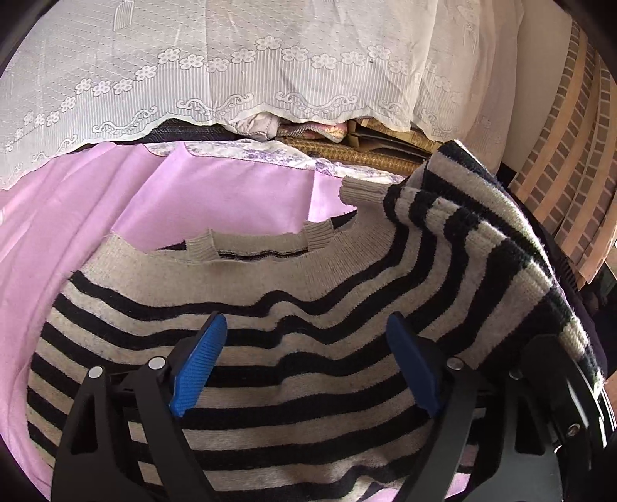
[request] Tell me the distance from the viewpoint to the small black-and-cream striped sweater seen at x=239, y=359. Measure in centimetres.
[reply] approx. 13.6 cm
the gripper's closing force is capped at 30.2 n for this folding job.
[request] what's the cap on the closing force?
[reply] it's capped at 30.2 n.
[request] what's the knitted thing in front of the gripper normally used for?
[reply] it's worn on the upper body to keep warm.
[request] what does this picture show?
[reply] a gripper with blue pads is held over a striped knit garment lying on a pink cloth.
[request] So how far away from us is point x=246, y=191 in this picture in centimetres?
[reply] approx. 31.5 cm
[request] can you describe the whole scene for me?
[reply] a beige and black striped knit top is spread out on pink fabric, with part of it bunched up on the right. two dark gripper fingers with blue pads reach in from the bottom. behind it hangs a white cloth with flower trim, with some folded fabrics showing underneath.
